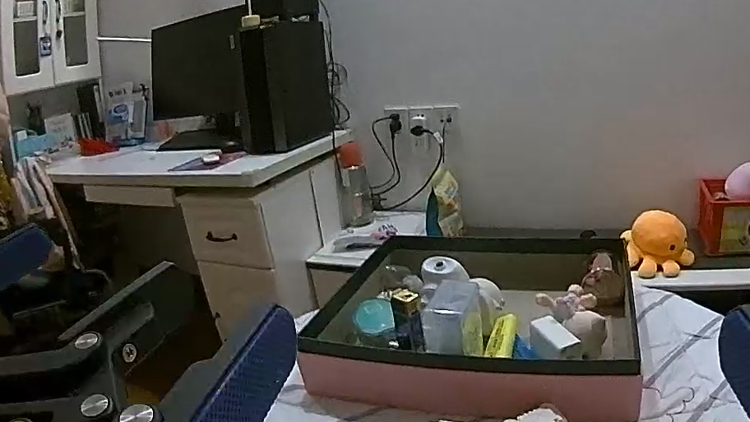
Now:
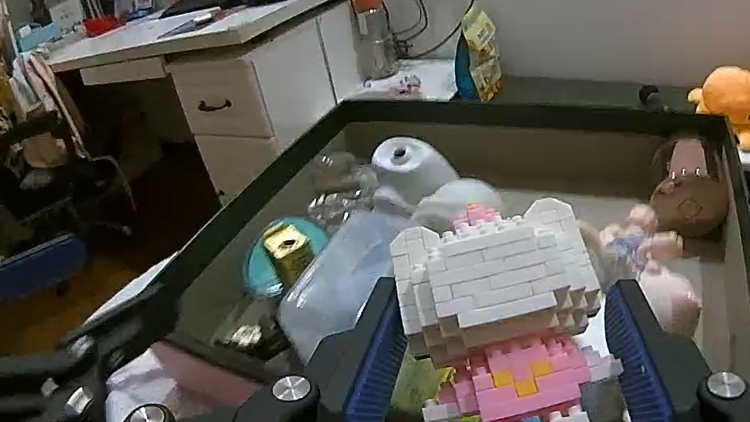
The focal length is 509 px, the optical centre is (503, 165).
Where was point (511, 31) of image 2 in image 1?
[470, 189]
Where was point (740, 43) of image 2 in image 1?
[663, 189]
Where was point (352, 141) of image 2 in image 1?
[397, 260]
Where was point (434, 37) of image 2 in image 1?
[404, 192]
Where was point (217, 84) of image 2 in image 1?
[225, 219]
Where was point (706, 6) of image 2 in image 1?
[634, 160]
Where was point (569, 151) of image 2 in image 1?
[533, 265]
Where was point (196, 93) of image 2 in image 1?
[205, 224]
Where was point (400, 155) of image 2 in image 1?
[439, 265]
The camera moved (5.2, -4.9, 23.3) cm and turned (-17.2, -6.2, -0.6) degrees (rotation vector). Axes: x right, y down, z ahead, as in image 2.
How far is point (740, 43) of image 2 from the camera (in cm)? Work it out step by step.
Match in image 1: (663, 189)
Lens distortion: too large to triangulate
Estimated depth ≈ 114.5 cm
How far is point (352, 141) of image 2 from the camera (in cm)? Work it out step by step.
Match in image 1: (397, 260)
Lens distortion: small
With the camera's turn undone = (397, 260) rotated by (17.2, 6.2, 0.6) degrees = (454, 105)
Disparity in x = 454 - 352 = 102 px
Pixels from centre = 454 - 503 = -49 px
Depth = (focal length · move right - pixels from centre · move ahead) / disparity = (509 · 5.2 - (-49) · 23.3) / 102 = (2646.8 - (-1141.7)) / 102 = 3788.5 / 102 = 37.1 cm
